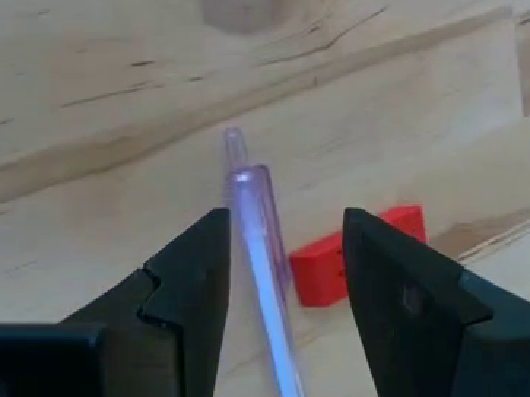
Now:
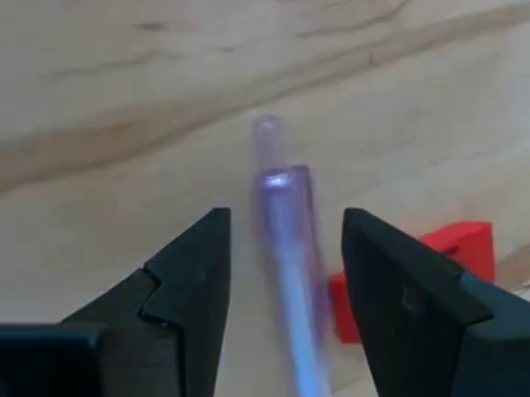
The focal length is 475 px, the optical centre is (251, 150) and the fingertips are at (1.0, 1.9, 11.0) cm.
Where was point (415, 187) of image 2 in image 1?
[357, 179]
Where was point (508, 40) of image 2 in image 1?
[428, 59]
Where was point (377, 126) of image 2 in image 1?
[322, 131]
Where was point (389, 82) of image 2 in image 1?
[330, 97]
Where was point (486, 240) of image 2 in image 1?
[418, 219]
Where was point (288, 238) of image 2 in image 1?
[255, 224]
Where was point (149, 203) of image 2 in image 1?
[142, 199]
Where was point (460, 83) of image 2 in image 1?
[390, 95]
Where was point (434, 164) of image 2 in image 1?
[372, 160]
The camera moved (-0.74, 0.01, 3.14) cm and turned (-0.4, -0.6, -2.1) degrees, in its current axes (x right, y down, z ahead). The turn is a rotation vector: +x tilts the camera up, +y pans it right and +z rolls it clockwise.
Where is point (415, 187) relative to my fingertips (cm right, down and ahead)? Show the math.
In image 1: (357, 179)
Lens distortion: small
Corrected for the turn = (357, 179) rotated by (0.4, 0.6, 2.1) degrees = (361, 180)
Shift in x = 361 - 415 = -54 px
Pixels from centre = 361 - 251 = 110 px
Depth = (focal length * move right - pixels from centre * move ahead) / shift = (475 * (-0.74) - 110 * 3.14) / (-54) = (-351.5 - 345.4) / (-54) = -696.9 / (-54) = 12.9 cm
Right of the camera = (x - centre x) * depth / focal length = (415 - 251) * 12.9 / 475 = 4.5 cm
Down from the camera = (y - centre y) * depth / focal length = (187 - 150) * 12.9 / 475 = 1.0 cm
Offset = (right, down, depth) - fingertips = (4.5, 1.0, 12.9) - (1.0, 1.9, 11.0) = (3.5, -0.9, 1.9) cm
If I closed now, would that point be between the fingertips? no
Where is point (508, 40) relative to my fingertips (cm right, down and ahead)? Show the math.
In image 1: (428, 59)
Lens distortion: small
Corrected for the turn = (428, 59) rotated by (0.4, 0.6, 2.1) degrees = (437, 62)
Shift in x = 437 - 508 = -71 px
Pixels from centre = 437 - 251 = 186 px
Depth = (focal length * move right - pixels from centre * move ahead) / shift = (475 * (-0.74) - 186 * 3.14) / (-71) = (-351.5 - 584.04) / (-71) = -935.54 / (-71) = 13.2 cm
Right of the camera = (x - centre x) * depth / focal length = (508 - 251) * 13.2 / 475 = 7.1 cm
Down from the camera = (y - centre y) * depth / focal length = (40 - 150) * 13.2 / 475 = -3.1 cm
Offset = (right, down, depth) - fingertips = (7.1, -3.1, 13.2) - (1.0, 1.9, 11.0) = (6.1, -5.0, 2.2) cm
If I closed now, would that point be between the fingertips? no
